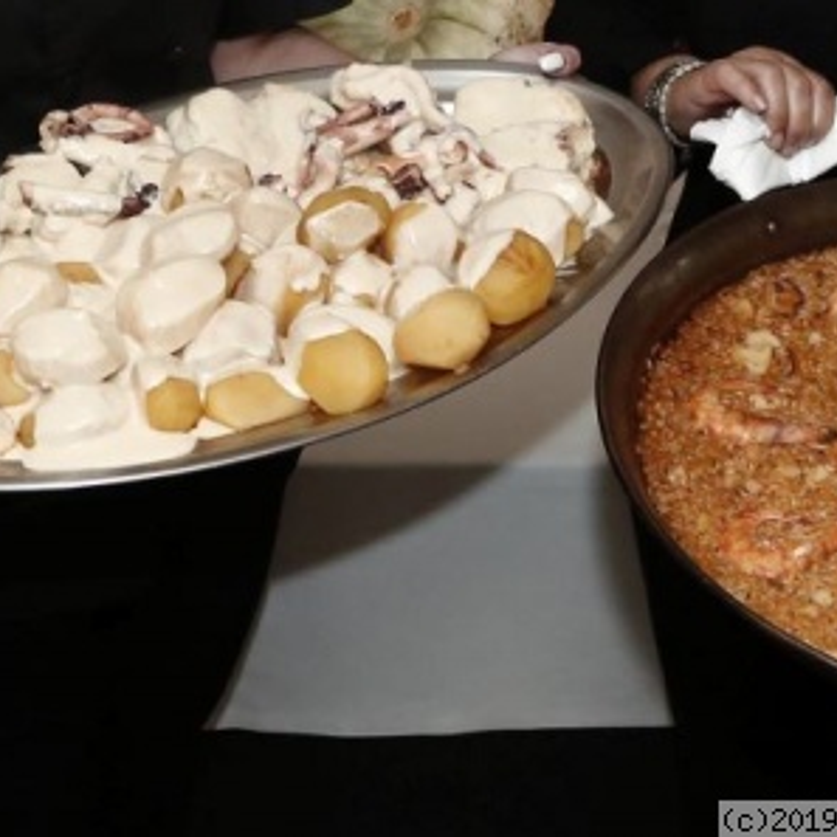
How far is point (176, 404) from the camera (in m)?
1.18
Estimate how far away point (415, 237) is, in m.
1.31
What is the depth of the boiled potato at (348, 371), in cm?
118.5
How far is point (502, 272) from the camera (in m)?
1.26
